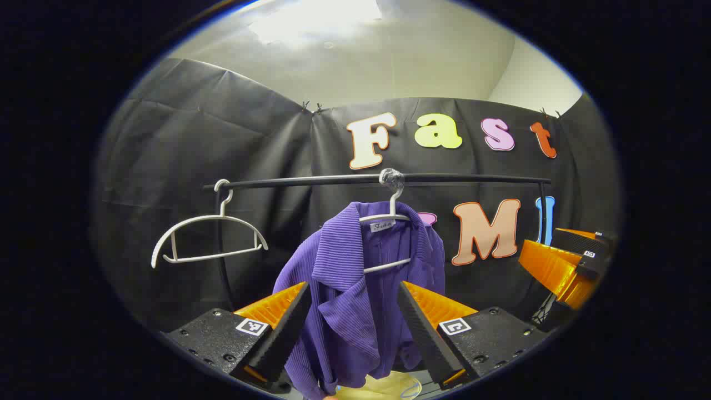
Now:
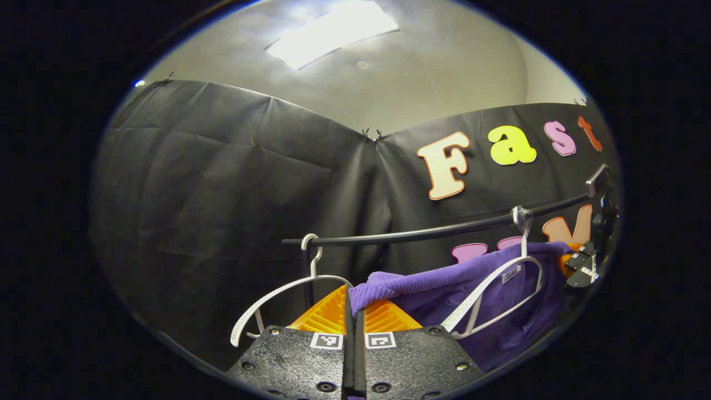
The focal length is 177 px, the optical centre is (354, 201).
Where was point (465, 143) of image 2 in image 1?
[392, 123]
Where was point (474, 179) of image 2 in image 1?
[392, 155]
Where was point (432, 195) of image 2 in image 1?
[352, 165]
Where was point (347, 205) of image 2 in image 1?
[270, 167]
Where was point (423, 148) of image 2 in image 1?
[352, 123]
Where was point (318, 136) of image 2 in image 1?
[256, 105]
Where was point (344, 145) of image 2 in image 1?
[280, 113]
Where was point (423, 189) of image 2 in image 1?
[345, 159]
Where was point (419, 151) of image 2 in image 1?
[348, 125]
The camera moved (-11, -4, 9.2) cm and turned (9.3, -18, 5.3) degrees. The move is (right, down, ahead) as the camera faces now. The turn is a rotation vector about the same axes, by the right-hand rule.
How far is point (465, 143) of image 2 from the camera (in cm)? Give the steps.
Match in image 1: (392, 123)
Lens distortion: too large to triangulate
Depth by eye ≈ 67.5 cm
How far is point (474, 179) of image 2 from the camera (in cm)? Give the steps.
Match in image 1: (392, 155)
Lens distortion: too large to triangulate
Depth by eye ≈ 62.0 cm
